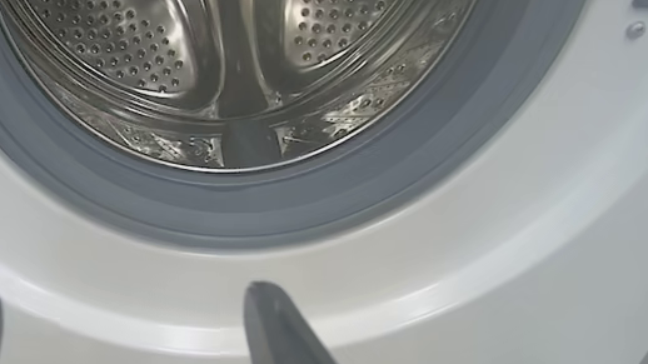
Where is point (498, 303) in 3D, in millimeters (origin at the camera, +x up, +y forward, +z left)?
(-74, 422, -102)

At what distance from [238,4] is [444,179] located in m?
0.28

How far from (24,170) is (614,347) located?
390mm

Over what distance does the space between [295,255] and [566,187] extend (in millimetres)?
153

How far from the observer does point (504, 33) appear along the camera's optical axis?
0.34 metres

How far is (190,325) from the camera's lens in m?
0.41

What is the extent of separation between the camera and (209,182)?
392 millimetres

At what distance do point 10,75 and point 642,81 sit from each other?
12.67 inches

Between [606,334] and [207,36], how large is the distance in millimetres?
376

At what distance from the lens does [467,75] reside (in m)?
0.36

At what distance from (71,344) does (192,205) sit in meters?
0.13

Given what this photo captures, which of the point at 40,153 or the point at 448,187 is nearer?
the point at 40,153

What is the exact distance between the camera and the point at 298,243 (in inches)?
15.49

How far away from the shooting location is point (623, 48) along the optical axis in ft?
1.16

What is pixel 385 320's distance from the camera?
0.42 meters

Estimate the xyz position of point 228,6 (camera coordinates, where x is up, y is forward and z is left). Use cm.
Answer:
(15.8, 56.4, 8.5)

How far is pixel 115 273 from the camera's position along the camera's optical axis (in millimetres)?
378

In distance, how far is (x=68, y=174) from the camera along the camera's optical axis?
333mm

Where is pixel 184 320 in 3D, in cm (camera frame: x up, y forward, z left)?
(-9.3, 40.7, 9.1)
